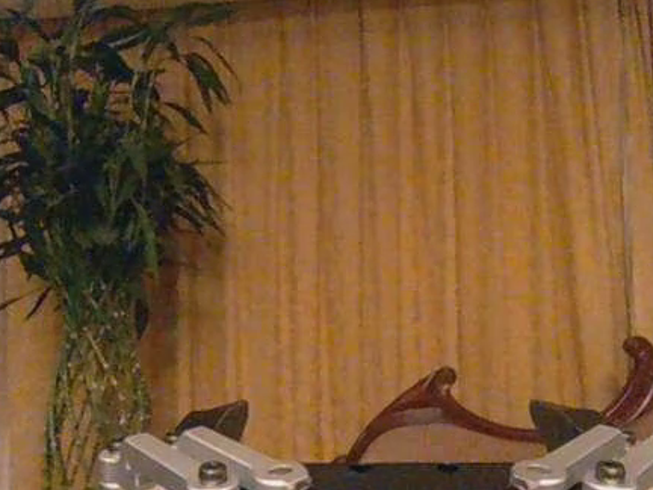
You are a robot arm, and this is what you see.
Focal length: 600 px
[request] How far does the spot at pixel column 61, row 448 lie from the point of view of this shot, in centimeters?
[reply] 175.1 cm
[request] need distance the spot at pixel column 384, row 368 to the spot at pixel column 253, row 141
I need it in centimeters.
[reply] 105.2 cm
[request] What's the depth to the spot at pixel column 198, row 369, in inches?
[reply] 94.4 in
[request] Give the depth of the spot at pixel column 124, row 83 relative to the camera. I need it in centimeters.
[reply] 206.3 cm
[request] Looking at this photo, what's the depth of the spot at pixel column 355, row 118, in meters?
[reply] 2.394 m
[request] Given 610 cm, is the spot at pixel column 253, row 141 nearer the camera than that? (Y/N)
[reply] Y
